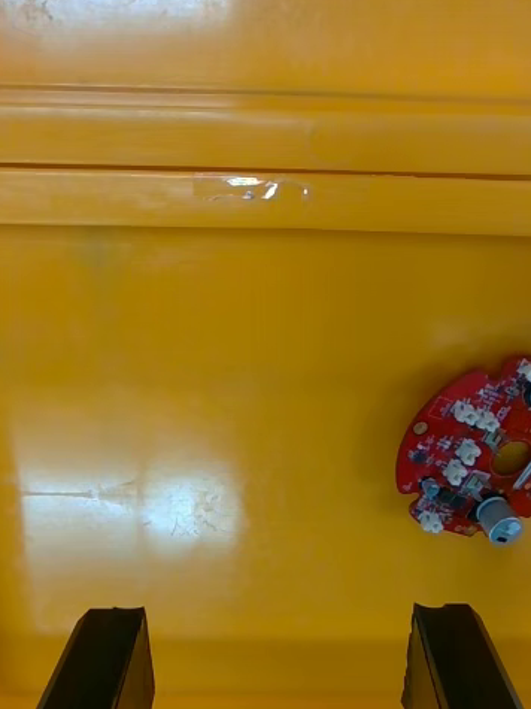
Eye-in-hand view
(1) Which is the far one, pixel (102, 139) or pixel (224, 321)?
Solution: pixel (224, 321)
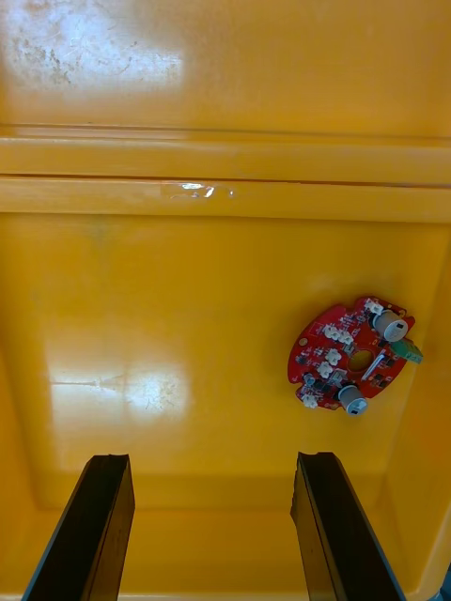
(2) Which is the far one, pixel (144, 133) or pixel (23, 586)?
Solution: pixel (23, 586)
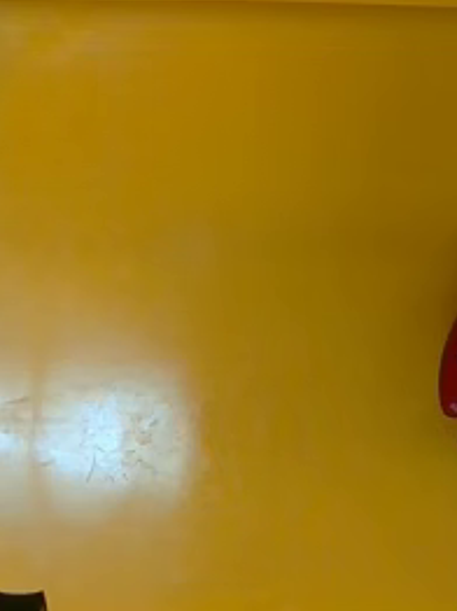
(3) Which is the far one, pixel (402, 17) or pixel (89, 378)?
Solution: pixel (89, 378)
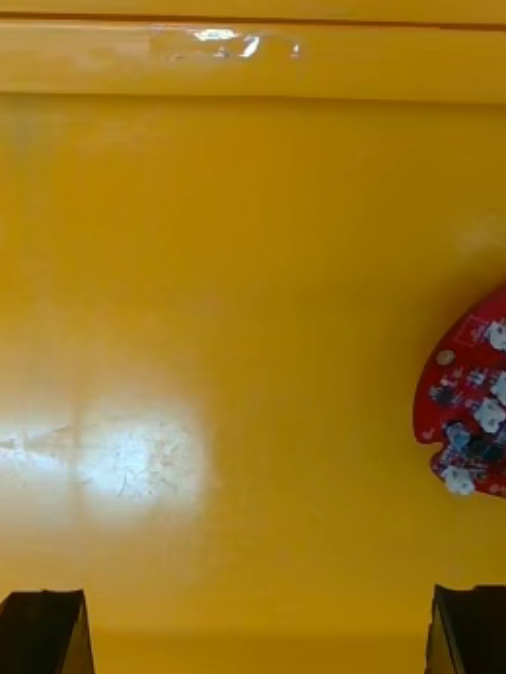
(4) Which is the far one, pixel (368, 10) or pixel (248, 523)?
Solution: pixel (248, 523)
